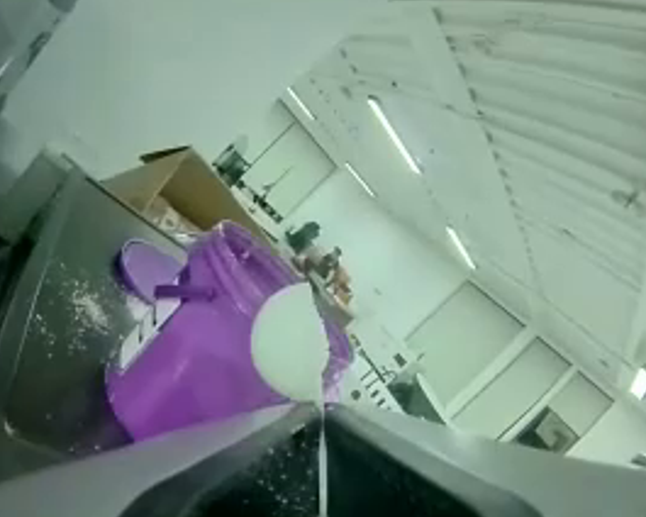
Point (535, 218) lies at roughly 3.28 m from the camera.
Point (308, 13) and point (393, 249) differ in depth, and the closer of them is point (308, 13).
The z-distance from the camera to point (74, 106) is 1.11 m.
Point (571, 430) is at a depth of 4.51 m.
